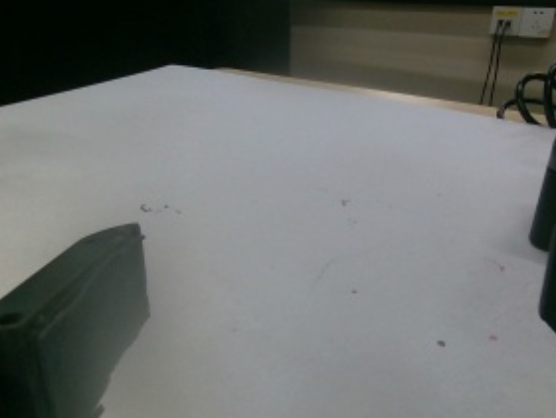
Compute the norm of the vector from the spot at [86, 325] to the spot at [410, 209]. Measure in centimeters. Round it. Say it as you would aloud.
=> Twenty-three centimetres
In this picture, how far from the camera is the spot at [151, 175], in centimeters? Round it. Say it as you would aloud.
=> Thirty-three centimetres
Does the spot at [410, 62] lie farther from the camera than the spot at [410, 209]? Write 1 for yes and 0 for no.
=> 1
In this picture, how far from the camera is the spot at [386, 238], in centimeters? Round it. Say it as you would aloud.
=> Twenty-four centimetres
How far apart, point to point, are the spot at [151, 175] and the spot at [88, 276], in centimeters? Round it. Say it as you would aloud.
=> Twenty-seven centimetres
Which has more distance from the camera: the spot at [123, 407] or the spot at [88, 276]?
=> The spot at [123, 407]
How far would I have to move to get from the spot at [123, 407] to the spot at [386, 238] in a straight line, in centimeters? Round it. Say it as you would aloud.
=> Fifteen centimetres
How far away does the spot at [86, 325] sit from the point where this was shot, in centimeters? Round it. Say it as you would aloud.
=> Seven centimetres
